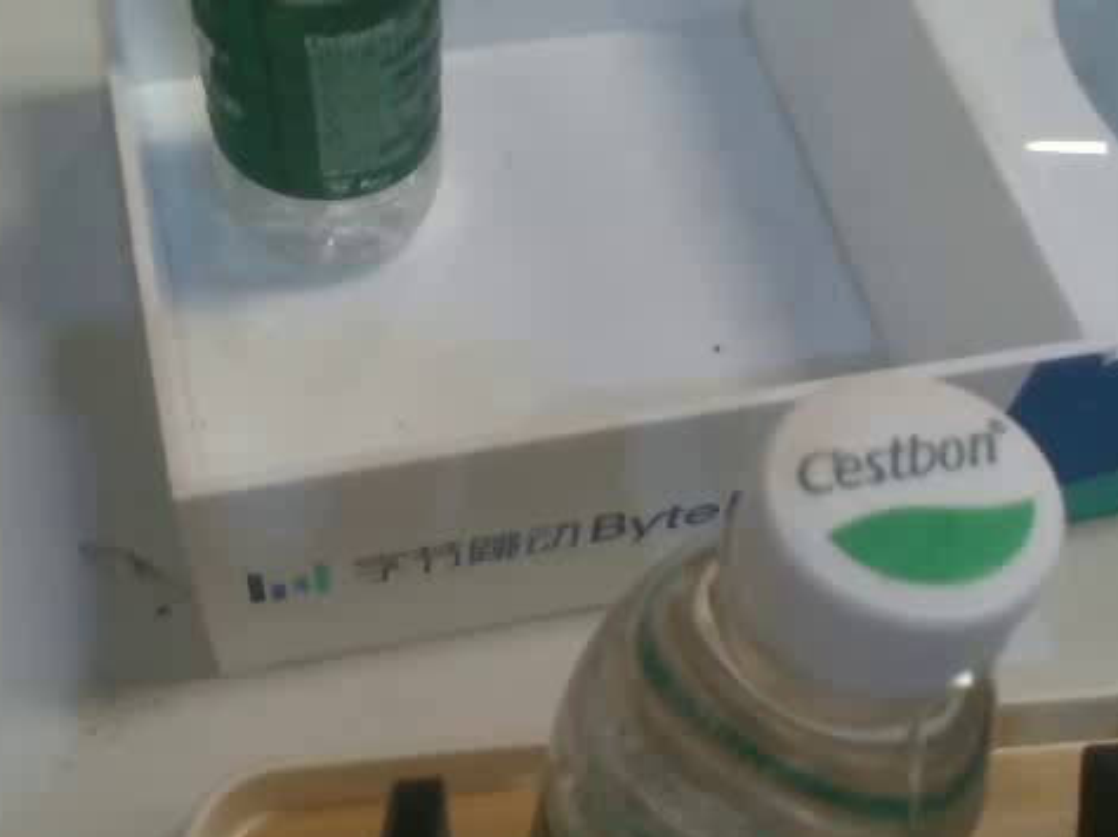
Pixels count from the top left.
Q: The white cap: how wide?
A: 29mm
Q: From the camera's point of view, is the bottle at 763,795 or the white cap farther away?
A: the bottle
